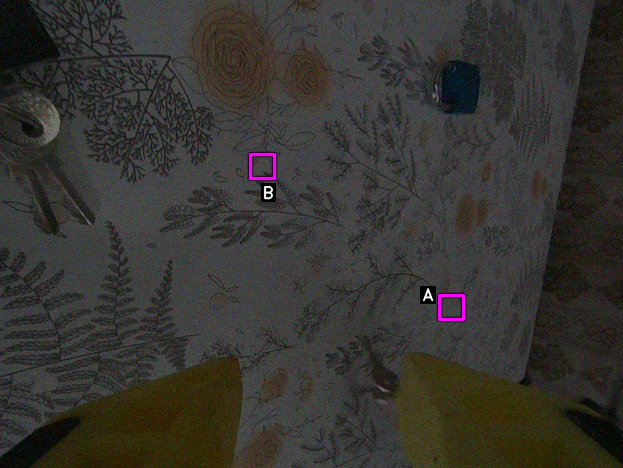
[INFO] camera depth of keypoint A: 359 millimeters
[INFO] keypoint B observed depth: 176 millimeters
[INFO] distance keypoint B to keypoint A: 259 millimeters
